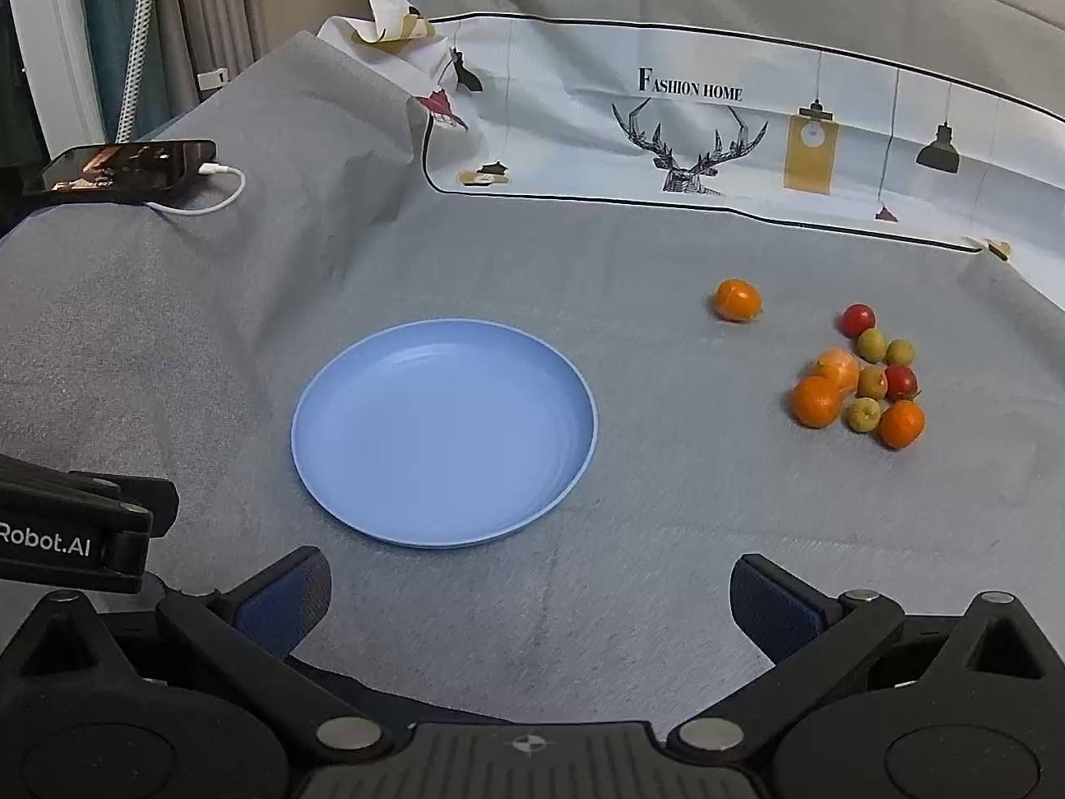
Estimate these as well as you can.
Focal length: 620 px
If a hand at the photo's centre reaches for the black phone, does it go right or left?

left

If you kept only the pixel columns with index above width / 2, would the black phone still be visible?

no

